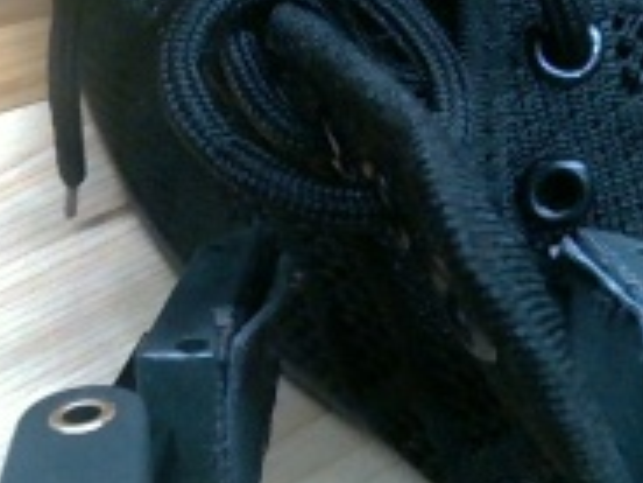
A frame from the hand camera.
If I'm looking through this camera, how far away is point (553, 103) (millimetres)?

130 mm

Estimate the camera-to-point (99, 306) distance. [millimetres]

173 mm

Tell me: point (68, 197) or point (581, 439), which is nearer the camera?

point (581, 439)

